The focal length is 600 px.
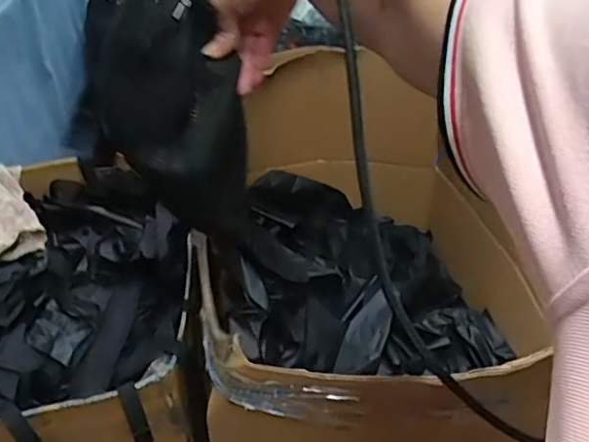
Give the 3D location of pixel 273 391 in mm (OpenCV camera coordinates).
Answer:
(-21, 163, 568)

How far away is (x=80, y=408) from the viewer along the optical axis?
653 millimetres

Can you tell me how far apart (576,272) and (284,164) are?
1030 millimetres

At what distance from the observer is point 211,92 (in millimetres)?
539

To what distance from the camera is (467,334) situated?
1.05 metres

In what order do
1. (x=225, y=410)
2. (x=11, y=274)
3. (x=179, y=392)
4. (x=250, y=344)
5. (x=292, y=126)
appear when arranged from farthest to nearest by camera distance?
1. (x=292, y=126)
2. (x=250, y=344)
3. (x=11, y=274)
4. (x=179, y=392)
5. (x=225, y=410)

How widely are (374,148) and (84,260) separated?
1.896 ft

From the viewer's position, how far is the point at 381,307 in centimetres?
99.6

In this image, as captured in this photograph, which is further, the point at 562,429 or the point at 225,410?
the point at 225,410

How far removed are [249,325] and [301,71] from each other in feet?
1.43

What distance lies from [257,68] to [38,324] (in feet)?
1.74

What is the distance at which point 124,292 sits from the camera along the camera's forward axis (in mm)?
878

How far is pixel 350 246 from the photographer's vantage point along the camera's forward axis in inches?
49.00

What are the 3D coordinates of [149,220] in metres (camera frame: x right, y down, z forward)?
(-0.224, -0.001, 0.909)

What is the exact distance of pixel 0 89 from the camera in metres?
1.13

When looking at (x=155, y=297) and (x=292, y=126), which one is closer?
(x=155, y=297)

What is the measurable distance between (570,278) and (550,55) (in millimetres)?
72

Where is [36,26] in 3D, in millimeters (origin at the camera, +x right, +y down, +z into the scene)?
(-563, -424, 1268)

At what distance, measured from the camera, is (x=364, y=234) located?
4.128 ft

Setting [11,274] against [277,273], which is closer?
[11,274]

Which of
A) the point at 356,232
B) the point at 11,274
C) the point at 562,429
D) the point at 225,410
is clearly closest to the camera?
the point at 562,429

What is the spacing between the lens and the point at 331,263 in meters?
1.15

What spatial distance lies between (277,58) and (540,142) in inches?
32.64
